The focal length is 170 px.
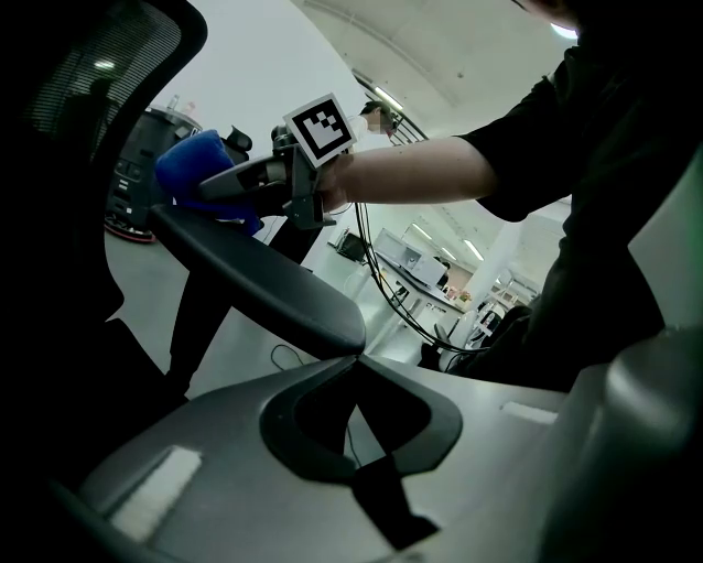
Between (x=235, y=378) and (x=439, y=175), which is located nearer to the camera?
(x=439, y=175)

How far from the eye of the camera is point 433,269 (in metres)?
1.48

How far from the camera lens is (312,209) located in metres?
0.21

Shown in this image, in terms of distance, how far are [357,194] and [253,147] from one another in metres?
1.93

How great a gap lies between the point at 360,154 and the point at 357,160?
0.01 m

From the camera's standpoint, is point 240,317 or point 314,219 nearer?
point 314,219

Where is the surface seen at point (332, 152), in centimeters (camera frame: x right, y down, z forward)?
(-2.2, -14.2, 15.5)

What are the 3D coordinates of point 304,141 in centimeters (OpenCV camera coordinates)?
(-4.9, -14.3, 13.7)

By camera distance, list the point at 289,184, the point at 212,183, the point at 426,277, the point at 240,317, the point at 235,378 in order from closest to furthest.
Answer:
the point at 212,183 < the point at 289,184 < the point at 235,378 < the point at 240,317 < the point at 426,277

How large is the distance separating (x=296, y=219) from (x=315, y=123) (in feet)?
0.39

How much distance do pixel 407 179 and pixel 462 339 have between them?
0.97 metres

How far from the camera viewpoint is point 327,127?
13.8 centimetres

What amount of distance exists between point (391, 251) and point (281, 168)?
5.456 feet

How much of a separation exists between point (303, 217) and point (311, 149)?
8.7cm

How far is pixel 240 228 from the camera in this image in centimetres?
18.7

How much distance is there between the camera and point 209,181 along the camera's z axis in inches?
5.03

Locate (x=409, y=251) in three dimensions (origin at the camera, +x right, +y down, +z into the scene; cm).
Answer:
(60.6, -31.1, 167.1)

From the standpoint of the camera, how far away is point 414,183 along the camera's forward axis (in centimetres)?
19.9

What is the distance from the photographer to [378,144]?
170.8 centimetres

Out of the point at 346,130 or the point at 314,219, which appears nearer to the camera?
the point at 346,130

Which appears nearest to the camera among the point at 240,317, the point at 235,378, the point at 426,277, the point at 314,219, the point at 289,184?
the point at 289,184

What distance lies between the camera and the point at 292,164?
0.498 feet

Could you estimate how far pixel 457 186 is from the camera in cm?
20.2
